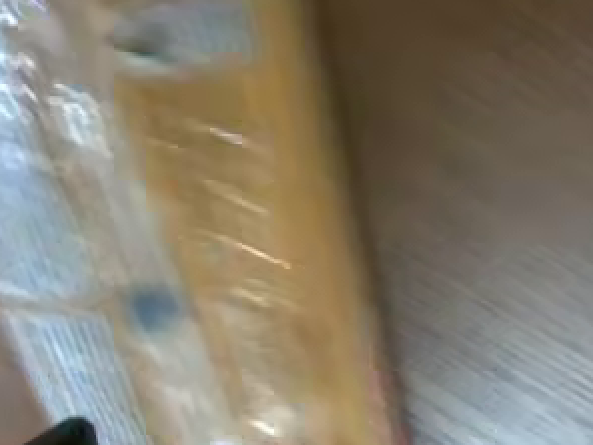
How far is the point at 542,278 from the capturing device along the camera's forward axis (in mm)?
149

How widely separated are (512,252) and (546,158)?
0.02 meters

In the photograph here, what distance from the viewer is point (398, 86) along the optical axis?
140 mm

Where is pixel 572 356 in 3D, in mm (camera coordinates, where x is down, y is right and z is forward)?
(33, 69, 155)

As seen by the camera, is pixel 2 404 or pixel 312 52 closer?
pixel 312 52

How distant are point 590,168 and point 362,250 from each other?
0.06 meters

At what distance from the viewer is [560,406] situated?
161 mm

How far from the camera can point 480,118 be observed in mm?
139

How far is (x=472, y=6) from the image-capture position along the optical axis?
0.13m

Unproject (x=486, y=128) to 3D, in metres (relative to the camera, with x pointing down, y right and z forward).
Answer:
(-0.021, 0.042, 0.139)

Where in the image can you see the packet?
(200,240)

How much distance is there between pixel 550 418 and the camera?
16.3cm

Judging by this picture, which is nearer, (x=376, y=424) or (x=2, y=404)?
(x=376, y=424)

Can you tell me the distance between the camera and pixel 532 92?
0.14 metres

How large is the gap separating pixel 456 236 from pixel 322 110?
4.3cm

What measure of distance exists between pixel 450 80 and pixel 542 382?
0.263 ft

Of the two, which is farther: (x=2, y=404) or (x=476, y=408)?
(x=2, y=404)

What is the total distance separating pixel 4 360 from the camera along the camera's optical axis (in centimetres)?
19.0
